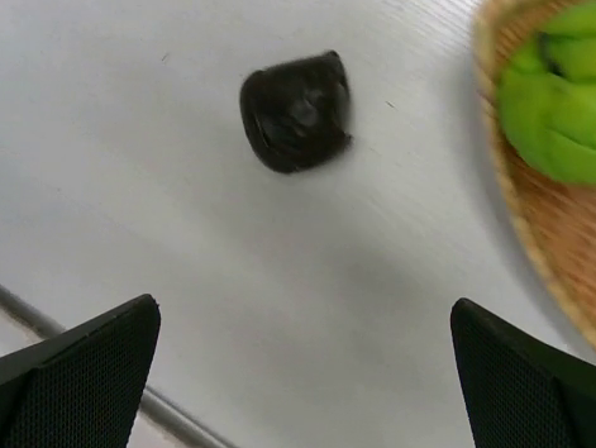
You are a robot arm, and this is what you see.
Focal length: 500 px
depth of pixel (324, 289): 12 inches
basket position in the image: (590, 268)
